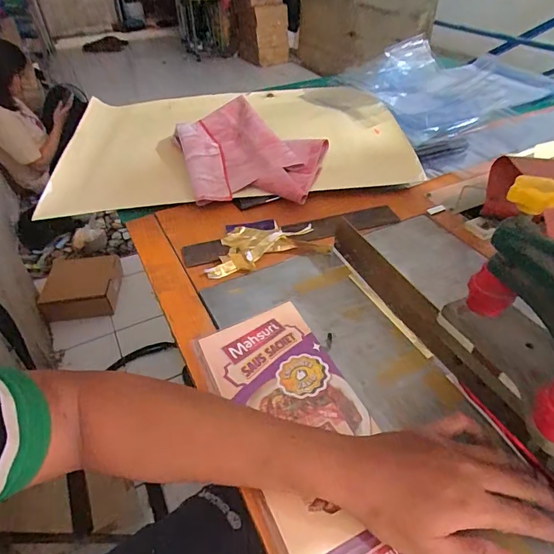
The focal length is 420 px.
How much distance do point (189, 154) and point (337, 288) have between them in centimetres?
39.8

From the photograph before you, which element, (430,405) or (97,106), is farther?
(97,106)

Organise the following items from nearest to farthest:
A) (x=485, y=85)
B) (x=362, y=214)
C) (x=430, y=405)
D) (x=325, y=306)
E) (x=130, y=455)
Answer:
1. (x=130, y=455)
2. (x=430, y=405)
3. (x=325, y=306)
4. (x=362, y=214)
5. (x=485, y=85)

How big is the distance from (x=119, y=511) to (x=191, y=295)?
0.92 meters

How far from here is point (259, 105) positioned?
40.87 inches

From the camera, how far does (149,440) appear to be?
1.174 feet

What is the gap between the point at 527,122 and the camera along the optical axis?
1.03 meters

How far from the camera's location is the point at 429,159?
836 mm

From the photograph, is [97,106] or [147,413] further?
[97,106]

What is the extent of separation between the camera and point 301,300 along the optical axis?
1.797 feet

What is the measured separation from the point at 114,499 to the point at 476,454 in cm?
113.1

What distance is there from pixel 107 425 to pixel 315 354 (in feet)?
0.73

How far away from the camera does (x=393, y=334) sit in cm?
50.1

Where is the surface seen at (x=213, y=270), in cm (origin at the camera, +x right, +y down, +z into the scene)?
(-8.9, -0.9, 59.0)

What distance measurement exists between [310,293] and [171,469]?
0.28 meters

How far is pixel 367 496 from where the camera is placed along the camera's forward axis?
0.32 meters

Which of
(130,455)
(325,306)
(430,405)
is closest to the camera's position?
(130,455)

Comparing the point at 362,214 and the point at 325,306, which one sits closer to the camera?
the point at 325,306

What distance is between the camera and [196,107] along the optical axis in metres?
1.05

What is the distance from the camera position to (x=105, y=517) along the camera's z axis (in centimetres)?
115.4

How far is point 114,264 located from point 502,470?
6.379 ft

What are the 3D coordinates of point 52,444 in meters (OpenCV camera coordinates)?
(-0.185, 0.138, 0.346)

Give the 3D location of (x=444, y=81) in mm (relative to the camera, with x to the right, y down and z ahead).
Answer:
(397, -462, 981)
